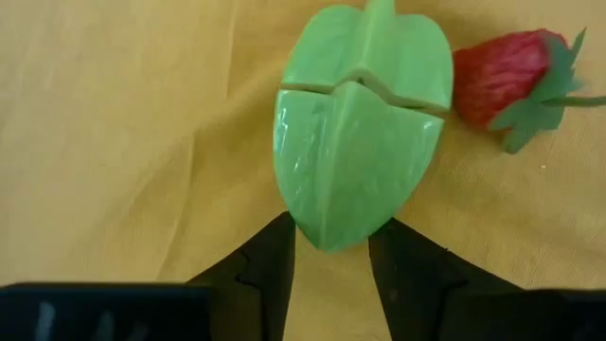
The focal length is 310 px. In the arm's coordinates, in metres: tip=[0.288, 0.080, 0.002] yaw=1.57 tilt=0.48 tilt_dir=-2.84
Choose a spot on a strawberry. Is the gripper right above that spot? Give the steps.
Strawberry: at (502, 76)
Where the gripper would land: (334, 227)
Offset right in the picture ≈ 0.052 m
Offset up in the picture ≈ 0.046 m
Picture right, in the arm's axes = (cos(yaw), sin(yaw)) = (cos(1.57), sin(1.57)) = (0.001, 1.000)
Picture up, in the arm's axes = (-sin(yaw), cos(yaw)) = (-1.000, 0.001)
Move = offset right × picture right + offset up × picture up = 0.052 × (0.001, 1.000) + 0.046 × (-1.000, 0.001) = (-0.046, 0.052) m
New position = tip + move = (0.288, 0.080) + (-0.046, 0.052) = (0.242, 0.132) m
Length of the move = √((-0.046)² + 0.052²) = 0.069 m
Lined up (within 0.02 m)? 0.069 ≥ 0.02, so no
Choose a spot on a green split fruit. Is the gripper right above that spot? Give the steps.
Green split fruit: at (360, 128)
Where the gripper would land: (334, 227)
Offset right in the picture ≈ 0.009 m
Offset up in the picture ≈ 0.027 m
Picture right, in the arm's axes = (cos(yaw), sin(yaw)) = (cos(1.57), sin(1.57)) = (0.001, 1.000)
Picture up, in the arm's axes = (-sin(yaw), cos(yaw)) = (-1.000, 0.001)
Move = offset right × picture right + offset up × picture up = 0.009 × (0.001, 1.000) + 0.027 × (-1.000, 0.001) = (-0.027, 0.009) m
New position = tip + move = (0.288, 0.080) + (-0.027, 0.009) = (0.261, 0.089) m
Length of the move = √((-0.027)² + 0.009²) = 0.028 m
Lined up (within 0.02 m)? 0.028 ≥ 0.02, so no
